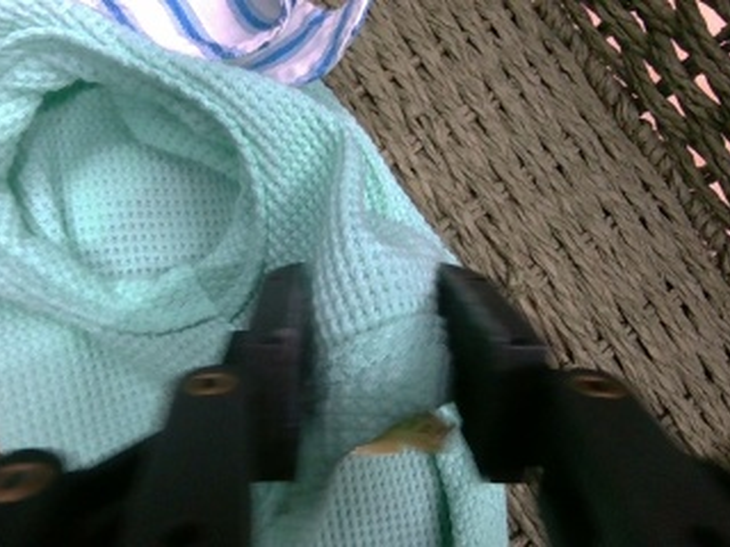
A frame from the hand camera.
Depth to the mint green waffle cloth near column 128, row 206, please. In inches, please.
4.2 in.
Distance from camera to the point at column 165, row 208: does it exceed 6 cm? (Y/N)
Y.
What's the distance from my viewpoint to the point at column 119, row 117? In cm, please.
10.7 cm.
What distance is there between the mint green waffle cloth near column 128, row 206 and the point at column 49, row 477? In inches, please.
2.7 in.
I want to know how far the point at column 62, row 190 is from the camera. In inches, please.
4.1 in.
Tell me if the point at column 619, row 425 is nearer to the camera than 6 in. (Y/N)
Y.
